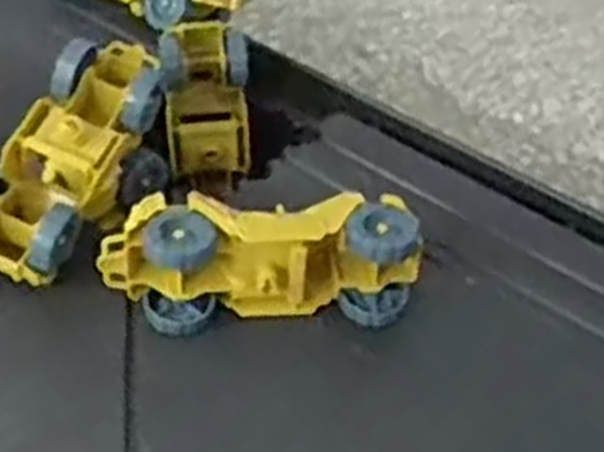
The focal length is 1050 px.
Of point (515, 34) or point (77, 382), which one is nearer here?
point (77, 382)

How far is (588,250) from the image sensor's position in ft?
2.133

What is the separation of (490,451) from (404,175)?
0.666 ft

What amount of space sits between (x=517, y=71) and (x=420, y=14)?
12.4 cm

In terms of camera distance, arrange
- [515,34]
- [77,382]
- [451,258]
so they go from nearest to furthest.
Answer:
[77,382] → [451,258] → [515,34]

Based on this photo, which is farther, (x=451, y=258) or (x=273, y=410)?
(x=451, y=258)

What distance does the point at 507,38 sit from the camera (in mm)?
1006

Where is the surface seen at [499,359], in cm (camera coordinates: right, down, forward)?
(11.3, 7.7, 60.0)

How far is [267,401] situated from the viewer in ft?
1.840

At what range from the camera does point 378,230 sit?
0.576 metres

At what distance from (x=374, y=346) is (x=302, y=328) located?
4.3 cm

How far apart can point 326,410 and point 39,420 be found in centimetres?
15.2

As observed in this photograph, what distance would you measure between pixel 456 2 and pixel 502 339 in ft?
1.742

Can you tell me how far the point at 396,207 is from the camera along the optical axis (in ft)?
1.955

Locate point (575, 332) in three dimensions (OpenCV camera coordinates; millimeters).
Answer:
(158, 62, 610)

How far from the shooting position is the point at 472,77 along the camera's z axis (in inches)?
38.77

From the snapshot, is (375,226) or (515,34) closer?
(375,226)

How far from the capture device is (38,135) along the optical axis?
1.998ft

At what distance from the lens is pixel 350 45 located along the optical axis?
1.030m

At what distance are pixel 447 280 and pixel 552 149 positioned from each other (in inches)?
12.71

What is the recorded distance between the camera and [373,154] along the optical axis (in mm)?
708

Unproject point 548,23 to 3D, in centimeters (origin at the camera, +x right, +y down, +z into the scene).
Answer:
(23.6, -19.4, 102.4)

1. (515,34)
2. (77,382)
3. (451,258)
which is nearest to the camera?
(77,382)
